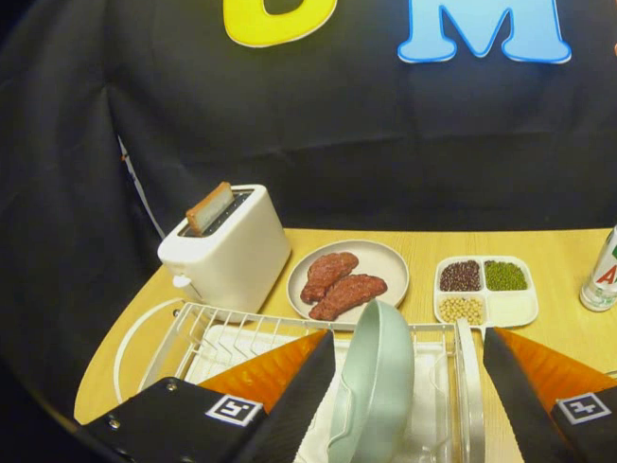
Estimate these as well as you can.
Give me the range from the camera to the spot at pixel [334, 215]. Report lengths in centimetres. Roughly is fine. 75 cm.
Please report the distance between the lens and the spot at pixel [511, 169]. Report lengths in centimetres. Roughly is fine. 53 cm.
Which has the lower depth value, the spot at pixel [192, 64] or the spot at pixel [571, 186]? The spot at pixel [571, 186].
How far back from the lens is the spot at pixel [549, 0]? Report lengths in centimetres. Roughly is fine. 28 cm.
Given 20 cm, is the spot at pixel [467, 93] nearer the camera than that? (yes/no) No.
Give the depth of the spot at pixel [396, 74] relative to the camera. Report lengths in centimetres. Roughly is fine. 51 cm.
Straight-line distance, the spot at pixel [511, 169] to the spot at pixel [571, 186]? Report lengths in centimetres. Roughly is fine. 16 cm.
